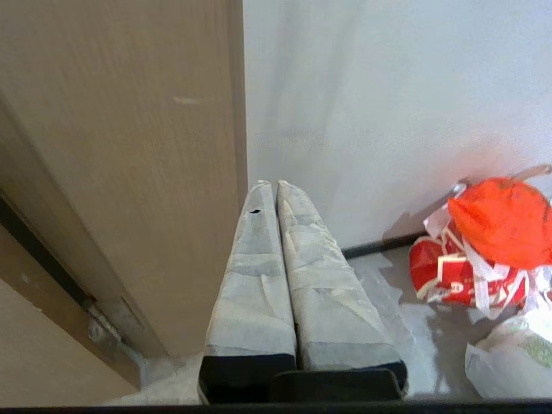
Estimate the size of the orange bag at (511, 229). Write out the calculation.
True span: about 19.3 cm
Edge pixels: (483, 181), (534, 267)
Span in the image = sqrt((534 - 483)^2 + (267 - 181)^2) = 100 px
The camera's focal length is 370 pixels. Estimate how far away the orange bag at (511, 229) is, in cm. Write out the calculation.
Distance = focal length * true span / span in the image = 370 * 19.3 / 100 = 71.4 cm
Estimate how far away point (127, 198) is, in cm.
39.8
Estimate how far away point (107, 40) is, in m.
0.267
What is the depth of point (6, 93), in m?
0.283
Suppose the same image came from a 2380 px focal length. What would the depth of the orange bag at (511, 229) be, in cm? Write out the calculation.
Distance = focal length * true span / span in the image = 2380 * 19.3 / 100 = 459.3 cm
